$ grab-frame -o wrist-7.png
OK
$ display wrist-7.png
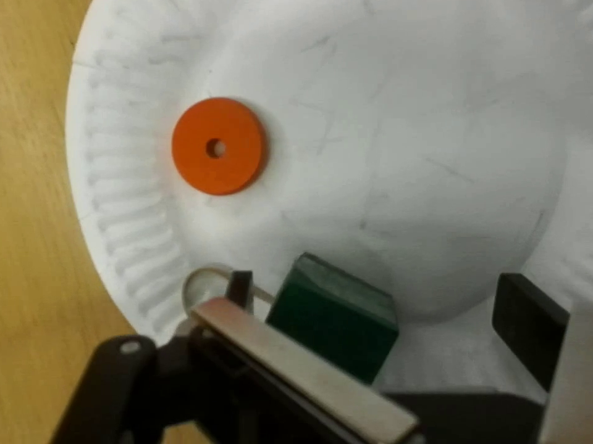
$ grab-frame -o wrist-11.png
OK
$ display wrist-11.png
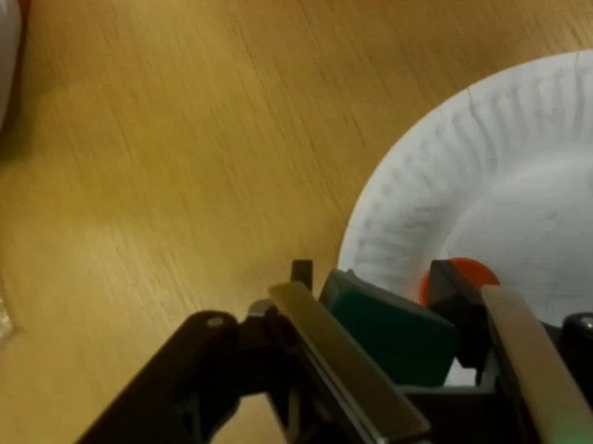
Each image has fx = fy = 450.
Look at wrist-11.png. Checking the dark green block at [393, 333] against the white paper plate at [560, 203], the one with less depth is the dark green block.
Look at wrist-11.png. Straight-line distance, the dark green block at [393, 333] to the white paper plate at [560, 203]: 13 centimetres.
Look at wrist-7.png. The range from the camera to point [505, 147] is 17 centimetres.
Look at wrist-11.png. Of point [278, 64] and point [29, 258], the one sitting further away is point [29, 258].
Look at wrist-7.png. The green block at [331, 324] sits 15 centimetres from the camera.
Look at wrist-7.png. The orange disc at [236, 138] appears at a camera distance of 18 centimetres.
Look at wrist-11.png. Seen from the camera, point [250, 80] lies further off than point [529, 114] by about 5 centimetres.
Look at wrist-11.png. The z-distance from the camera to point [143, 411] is 8 centimetres.
